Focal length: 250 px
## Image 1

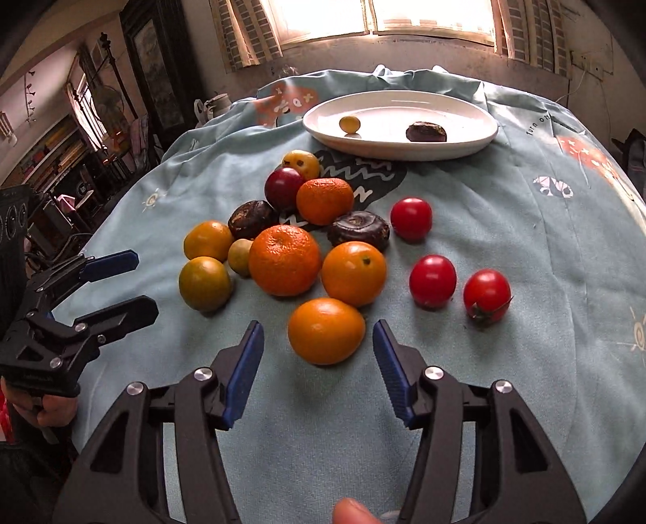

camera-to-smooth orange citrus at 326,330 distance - 4.5 in
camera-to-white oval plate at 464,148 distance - 7.3 in
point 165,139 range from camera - 57.7 in
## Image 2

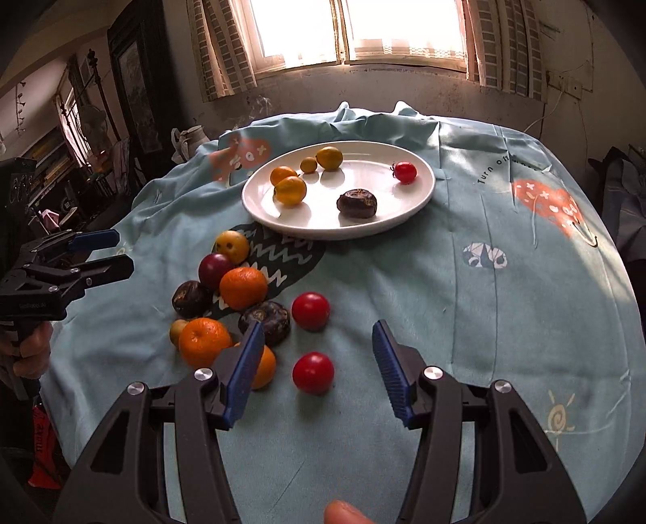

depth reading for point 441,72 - 27.9 in
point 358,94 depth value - 36.8 in
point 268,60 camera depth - 35.7 in
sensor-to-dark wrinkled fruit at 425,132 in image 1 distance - 8.7 in
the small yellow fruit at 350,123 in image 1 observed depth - 10.8 in
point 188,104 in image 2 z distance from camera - 48.5 in
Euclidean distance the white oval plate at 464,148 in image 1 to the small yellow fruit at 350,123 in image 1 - 5.8 in
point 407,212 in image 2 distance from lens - 9.1 in
